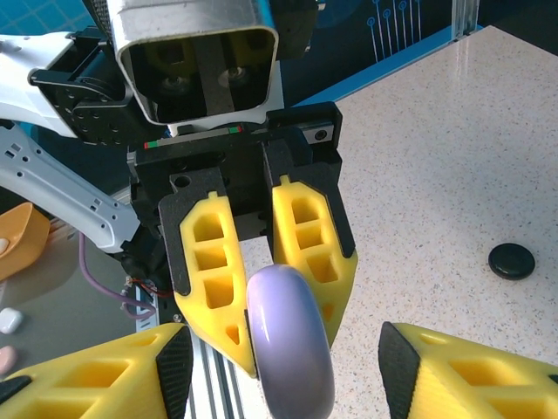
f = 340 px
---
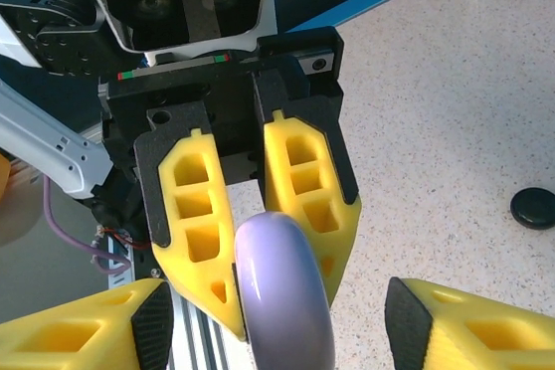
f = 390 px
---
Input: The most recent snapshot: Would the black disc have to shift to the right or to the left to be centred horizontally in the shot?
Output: left
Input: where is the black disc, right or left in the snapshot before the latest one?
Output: right
